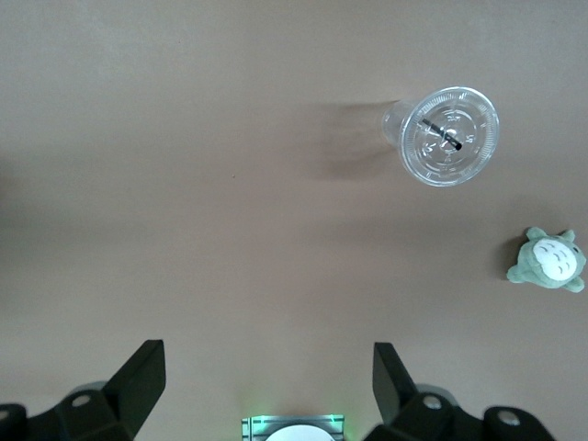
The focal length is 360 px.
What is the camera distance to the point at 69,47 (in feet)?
1.40

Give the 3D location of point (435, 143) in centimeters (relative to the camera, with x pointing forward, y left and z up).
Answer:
(35.5, -13.9, 7.8)

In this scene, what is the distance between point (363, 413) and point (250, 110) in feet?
1.94

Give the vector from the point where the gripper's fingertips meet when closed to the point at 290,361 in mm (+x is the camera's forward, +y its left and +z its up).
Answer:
(459, -1, -185)

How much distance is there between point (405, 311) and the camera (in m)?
0.60

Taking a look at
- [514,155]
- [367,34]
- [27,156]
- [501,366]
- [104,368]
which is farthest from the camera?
[501,366]

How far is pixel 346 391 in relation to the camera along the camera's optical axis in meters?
0.66

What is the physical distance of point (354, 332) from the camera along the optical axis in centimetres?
60.7

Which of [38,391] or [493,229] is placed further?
[38,391]

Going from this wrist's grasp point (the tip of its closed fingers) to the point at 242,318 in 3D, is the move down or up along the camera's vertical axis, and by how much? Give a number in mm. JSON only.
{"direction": "down", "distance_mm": 98}

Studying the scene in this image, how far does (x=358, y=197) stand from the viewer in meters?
0.52

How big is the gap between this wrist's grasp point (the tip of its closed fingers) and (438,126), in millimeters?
285

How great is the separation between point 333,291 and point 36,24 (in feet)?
1.73

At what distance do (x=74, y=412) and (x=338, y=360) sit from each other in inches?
22.76

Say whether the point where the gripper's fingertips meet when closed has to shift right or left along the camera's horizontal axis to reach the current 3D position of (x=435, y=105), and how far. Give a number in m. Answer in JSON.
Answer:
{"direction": "right", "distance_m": 0.145}

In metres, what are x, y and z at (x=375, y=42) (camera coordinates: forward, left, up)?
(0.445, -0.099, 0.226)

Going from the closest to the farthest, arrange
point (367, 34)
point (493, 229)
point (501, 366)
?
point (367, 34) → point (493, 229) → point (501, 366)

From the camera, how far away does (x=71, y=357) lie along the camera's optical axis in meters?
0.59

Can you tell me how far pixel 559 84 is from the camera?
476 mm

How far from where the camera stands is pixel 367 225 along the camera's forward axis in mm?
536

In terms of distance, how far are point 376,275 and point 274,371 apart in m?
0.25

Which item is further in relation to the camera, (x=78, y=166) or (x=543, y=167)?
(x=543, y=167)

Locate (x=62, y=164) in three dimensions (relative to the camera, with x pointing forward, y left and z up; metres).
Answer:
(0.477, 0.316, 0.077)

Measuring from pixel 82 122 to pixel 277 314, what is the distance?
15.56 inches

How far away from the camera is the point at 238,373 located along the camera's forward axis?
2.054 feet

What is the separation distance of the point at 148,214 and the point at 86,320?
0.22 metres

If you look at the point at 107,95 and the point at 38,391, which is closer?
the point at 107,95
